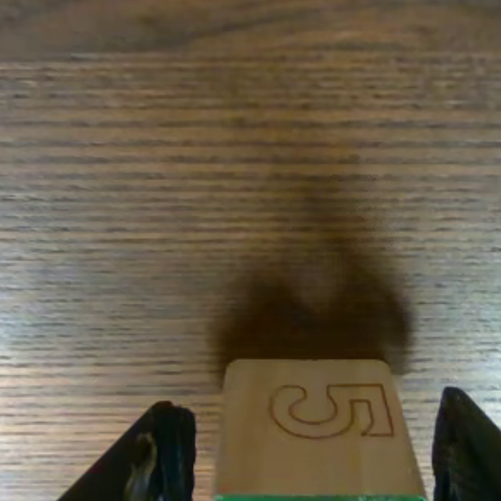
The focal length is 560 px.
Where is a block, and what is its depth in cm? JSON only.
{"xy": [317, 467], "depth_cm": 7.9}
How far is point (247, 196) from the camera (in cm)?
9.1
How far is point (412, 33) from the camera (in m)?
0.08
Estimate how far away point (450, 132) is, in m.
0.09
